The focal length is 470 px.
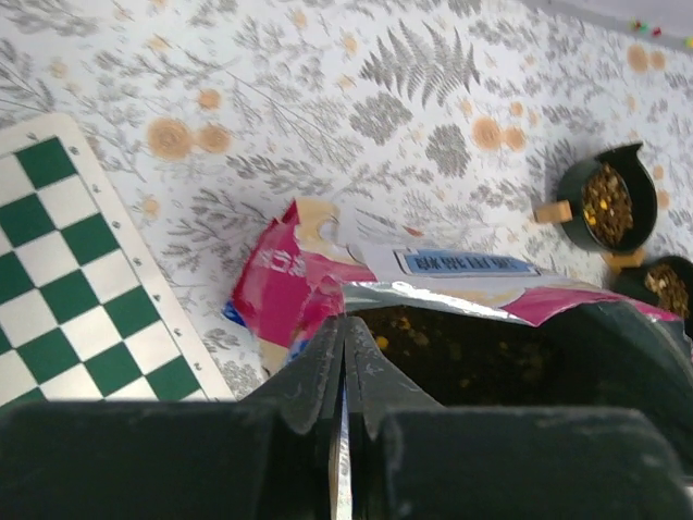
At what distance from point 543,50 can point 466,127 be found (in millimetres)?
166

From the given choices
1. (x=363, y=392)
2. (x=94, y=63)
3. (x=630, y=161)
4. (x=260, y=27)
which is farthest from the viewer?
(x=630, y=161)

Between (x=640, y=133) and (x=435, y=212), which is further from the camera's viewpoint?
(x=640, y=133)

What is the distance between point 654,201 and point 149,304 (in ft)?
1.958

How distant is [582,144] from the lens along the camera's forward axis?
2.008 ft

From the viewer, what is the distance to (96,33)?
42.6 centimetres

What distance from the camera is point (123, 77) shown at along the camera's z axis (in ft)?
1.415

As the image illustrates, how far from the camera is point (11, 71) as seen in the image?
40.2 cm

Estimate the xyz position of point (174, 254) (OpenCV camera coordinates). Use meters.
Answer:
(-0.160, -0.005, 0.437)

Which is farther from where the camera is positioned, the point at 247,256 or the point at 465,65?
the point at 465,65

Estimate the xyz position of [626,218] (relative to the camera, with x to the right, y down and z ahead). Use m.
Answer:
(0.354, -0.053, 0.585)

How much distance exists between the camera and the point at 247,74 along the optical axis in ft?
1.542

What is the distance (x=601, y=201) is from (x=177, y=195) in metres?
0.485

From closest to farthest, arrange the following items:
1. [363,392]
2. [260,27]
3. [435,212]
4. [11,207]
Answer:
1. [363,392]
2. [11,207]
3. [260,27]
4. [435,212]

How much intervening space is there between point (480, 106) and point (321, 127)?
0.205 meters

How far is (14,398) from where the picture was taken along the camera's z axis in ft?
1.272

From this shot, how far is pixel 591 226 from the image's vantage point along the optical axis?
0.562 meters

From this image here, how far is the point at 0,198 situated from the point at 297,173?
260 mm

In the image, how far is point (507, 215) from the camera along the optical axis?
566 millimetres

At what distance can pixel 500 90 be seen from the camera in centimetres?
57.3

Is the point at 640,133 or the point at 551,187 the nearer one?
the point at 551,187

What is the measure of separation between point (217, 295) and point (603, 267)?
19.40 inches

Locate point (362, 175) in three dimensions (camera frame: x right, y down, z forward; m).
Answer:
(0.018, -0.091, 0.505)
